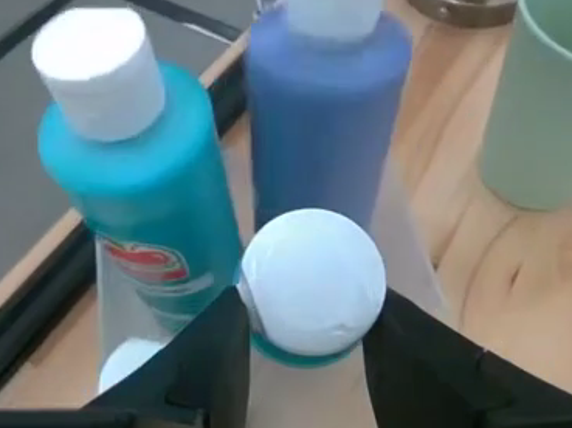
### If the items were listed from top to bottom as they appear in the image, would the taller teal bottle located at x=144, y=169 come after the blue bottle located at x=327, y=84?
Yes

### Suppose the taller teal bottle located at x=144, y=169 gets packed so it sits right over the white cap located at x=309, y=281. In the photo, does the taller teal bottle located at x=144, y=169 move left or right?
Right

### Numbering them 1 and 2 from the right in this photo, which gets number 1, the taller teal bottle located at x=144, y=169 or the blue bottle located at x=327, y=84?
The blue bottle

